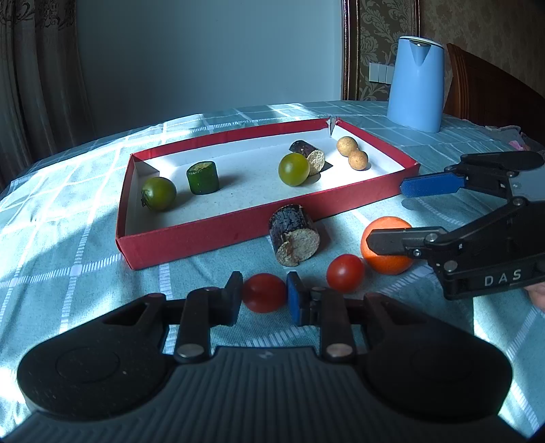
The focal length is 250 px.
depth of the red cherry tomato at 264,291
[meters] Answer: 0.138
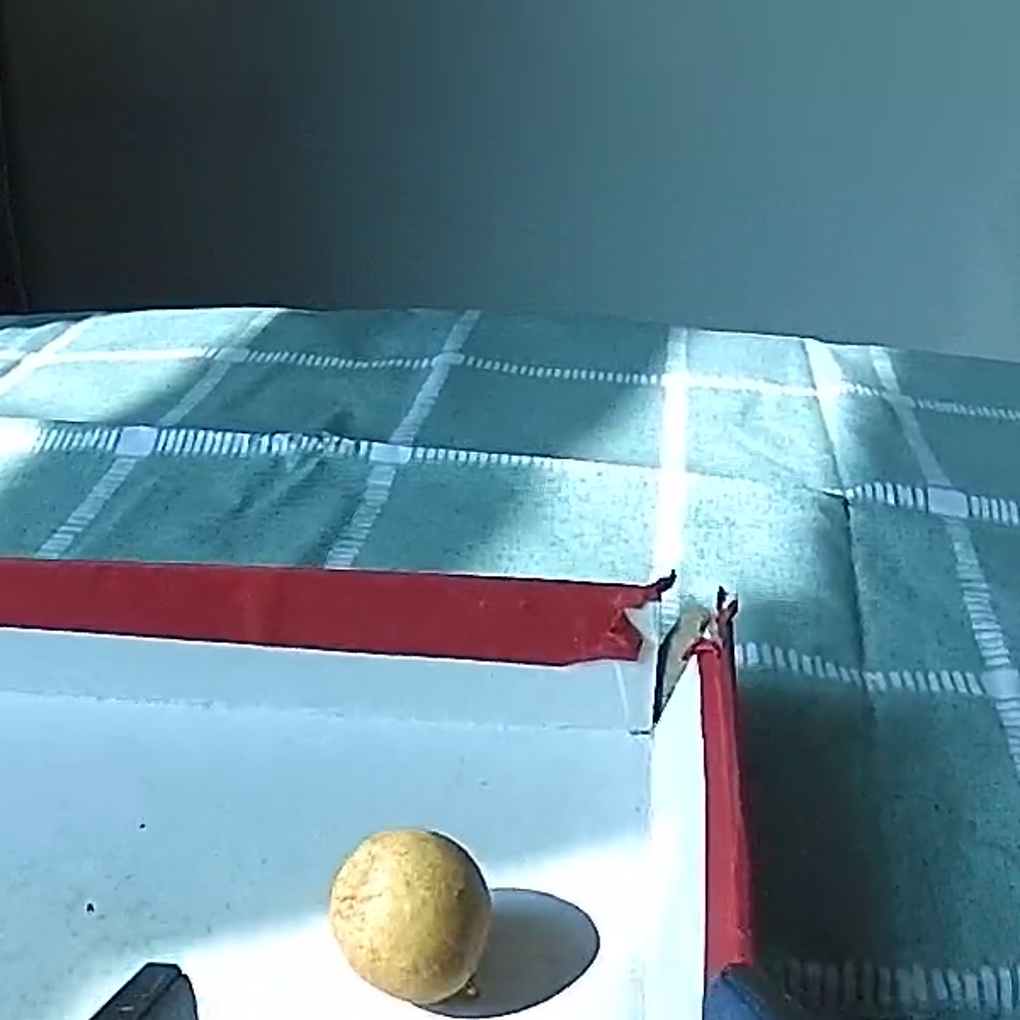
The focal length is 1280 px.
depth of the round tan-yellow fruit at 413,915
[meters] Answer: 0.211
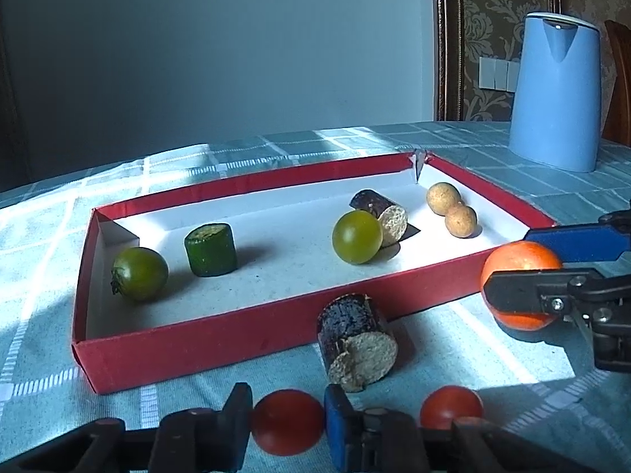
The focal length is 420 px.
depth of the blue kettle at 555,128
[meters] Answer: 0.489
